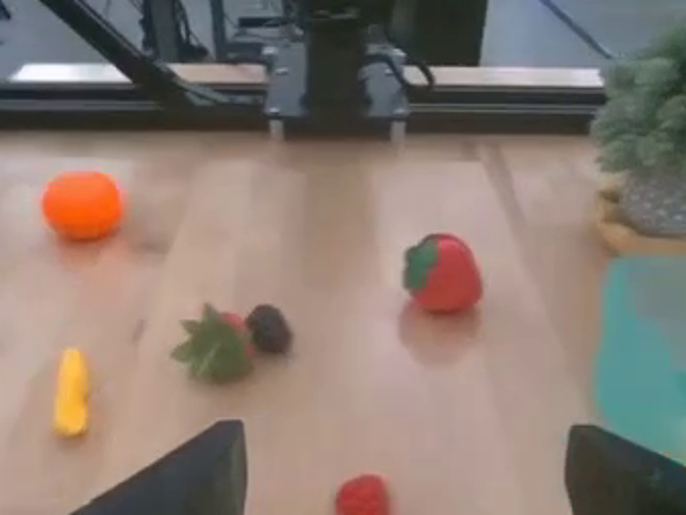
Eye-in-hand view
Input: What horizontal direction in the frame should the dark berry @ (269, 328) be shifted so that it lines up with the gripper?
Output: right
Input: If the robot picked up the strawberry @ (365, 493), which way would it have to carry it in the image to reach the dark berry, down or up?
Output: up
